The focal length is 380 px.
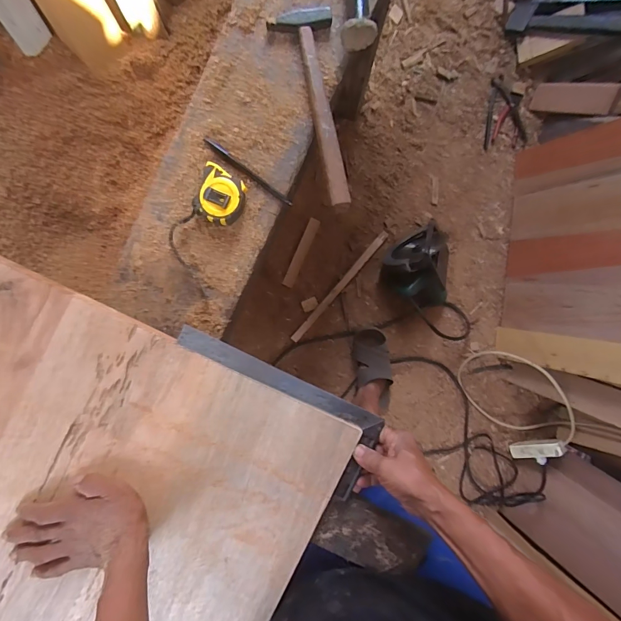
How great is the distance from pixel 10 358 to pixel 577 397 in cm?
124.8

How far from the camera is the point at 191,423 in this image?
0.497m

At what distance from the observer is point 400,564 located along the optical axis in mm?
555

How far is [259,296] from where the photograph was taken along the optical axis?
1.093 meters

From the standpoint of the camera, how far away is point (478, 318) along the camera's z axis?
1204mm

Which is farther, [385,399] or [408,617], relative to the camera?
[385,399]

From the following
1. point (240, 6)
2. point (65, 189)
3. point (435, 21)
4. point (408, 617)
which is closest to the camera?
point (408, 617)

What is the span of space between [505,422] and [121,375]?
1.218 metres

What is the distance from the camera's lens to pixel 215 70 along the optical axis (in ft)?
1.755

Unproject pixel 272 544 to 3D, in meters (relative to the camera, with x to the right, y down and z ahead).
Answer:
(-0.052, 0.317, 0.513)

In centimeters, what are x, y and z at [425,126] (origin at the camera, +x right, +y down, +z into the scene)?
(35.1, -56.0, 115.1)

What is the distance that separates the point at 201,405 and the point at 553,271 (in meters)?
1.056

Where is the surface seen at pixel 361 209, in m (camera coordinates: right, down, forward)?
(0.155, -0.308, 1.156)

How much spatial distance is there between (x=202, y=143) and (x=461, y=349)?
0.977 meters

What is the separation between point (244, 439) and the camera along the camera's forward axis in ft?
1.649

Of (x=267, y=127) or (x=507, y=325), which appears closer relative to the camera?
(x=267, y=127)

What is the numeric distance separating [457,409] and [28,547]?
111.2 centimetres

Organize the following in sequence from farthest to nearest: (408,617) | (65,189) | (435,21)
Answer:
(435,21) → (65,189) → (408,617)

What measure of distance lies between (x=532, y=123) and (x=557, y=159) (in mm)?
166

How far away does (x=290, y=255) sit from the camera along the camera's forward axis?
113.3cm

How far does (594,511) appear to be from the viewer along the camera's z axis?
3.672ft

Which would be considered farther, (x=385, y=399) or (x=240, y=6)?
(x=385, y=399)

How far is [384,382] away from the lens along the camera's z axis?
1.154 metres
